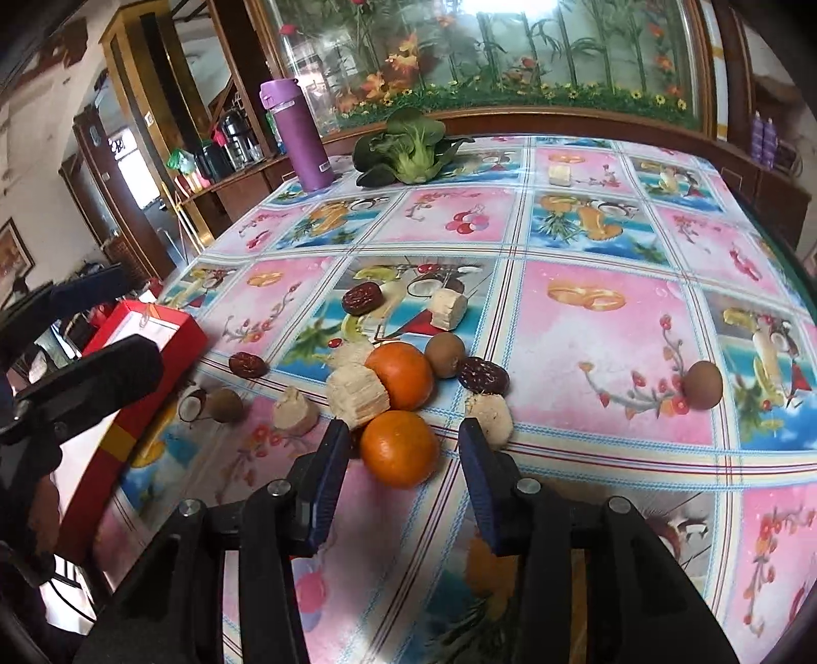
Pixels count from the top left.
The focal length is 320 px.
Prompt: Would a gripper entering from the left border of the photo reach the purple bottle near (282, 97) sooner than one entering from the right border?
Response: Yes

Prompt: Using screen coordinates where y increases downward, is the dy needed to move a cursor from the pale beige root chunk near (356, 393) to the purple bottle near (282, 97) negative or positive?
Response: Negative

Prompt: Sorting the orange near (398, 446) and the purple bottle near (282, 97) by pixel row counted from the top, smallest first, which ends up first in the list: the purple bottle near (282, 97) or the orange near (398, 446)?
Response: The purple bottle

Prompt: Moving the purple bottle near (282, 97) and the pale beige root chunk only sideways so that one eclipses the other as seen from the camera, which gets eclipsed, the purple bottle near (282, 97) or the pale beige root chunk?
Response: The purple bottle

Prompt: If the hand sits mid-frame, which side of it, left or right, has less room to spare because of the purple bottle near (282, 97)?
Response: Left

